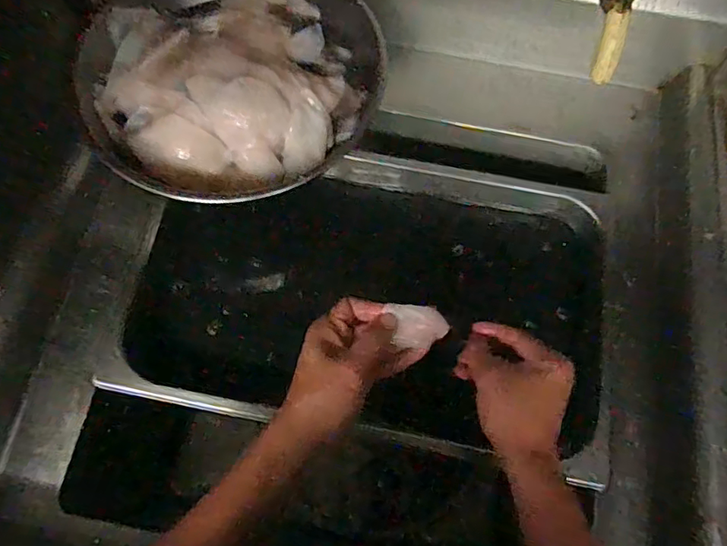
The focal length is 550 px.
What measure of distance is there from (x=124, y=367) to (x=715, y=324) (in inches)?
23.77

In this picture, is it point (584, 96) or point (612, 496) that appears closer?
point (612, 496)

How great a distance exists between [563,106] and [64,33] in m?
0.562

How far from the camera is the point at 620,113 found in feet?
2.184

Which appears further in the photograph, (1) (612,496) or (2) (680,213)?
(2) (680,213)

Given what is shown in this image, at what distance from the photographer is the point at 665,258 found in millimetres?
589

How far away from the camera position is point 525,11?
664 mm

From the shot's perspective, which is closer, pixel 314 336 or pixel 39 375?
pixel 314 336

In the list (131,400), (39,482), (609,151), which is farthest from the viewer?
(609,151)

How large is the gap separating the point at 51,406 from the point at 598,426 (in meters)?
0.539

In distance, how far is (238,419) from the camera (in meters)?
0.622

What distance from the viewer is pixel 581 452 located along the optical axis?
563mm

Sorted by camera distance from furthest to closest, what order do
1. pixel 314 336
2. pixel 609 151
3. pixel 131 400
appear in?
pixel 609 151
pixel 131 400
pixel 314 336

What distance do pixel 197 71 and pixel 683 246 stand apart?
1.745ft

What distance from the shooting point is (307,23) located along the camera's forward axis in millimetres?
638

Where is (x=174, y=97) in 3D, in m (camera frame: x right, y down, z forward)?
(-0.187, -0.173, 0.543)

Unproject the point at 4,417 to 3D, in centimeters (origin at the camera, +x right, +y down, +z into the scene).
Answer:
(-32.6, 13.0, 49.8)

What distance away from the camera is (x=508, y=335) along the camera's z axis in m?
0.479

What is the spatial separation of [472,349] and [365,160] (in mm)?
296

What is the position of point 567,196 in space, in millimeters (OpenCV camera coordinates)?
(239, -90, 646)

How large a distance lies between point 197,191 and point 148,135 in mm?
72

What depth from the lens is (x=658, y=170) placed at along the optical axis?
0.636 metres

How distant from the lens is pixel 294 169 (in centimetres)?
57.3
